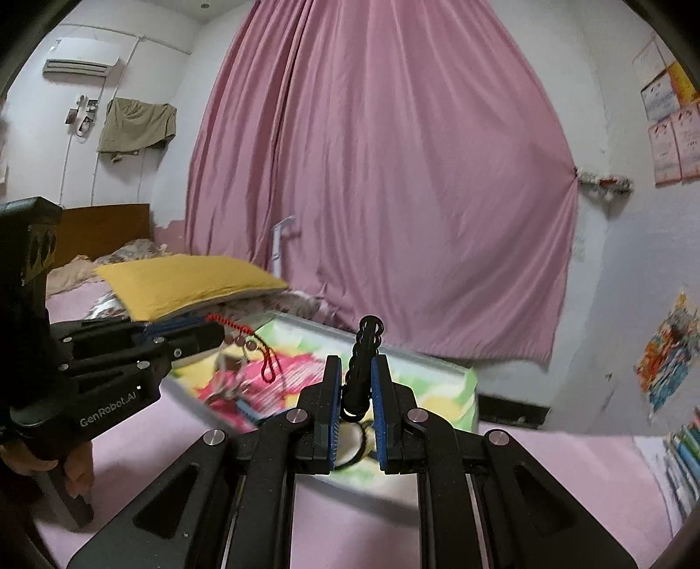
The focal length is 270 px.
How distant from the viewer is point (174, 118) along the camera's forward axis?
1.743m

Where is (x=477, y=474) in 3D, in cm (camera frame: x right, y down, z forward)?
(3.7, 5.3, 6.1)

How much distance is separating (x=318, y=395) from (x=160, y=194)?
9.217ft

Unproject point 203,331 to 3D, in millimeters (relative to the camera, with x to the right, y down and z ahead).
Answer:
(-90, 22, 145)

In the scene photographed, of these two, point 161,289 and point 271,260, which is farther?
point 271,260

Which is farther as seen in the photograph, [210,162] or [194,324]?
[210,162]

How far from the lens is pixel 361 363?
0.401 ft

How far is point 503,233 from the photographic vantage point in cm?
107.0

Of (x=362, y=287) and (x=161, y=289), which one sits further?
(x=362, y=287)

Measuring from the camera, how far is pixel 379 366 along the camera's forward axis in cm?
10.9

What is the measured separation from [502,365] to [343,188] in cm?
126.0

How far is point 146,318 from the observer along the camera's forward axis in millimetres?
458

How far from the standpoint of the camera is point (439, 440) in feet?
0.219

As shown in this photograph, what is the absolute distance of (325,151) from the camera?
1.307m

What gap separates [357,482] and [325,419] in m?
0.167

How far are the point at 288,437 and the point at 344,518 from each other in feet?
0.529

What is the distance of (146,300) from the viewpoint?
499 millimetres

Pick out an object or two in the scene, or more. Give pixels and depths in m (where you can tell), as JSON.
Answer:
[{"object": "black coiled band", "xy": [365, 345]}, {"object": "blurred tray", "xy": [473, 389], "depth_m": 0.301}, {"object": "red bracelet", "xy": [267, 361]}]
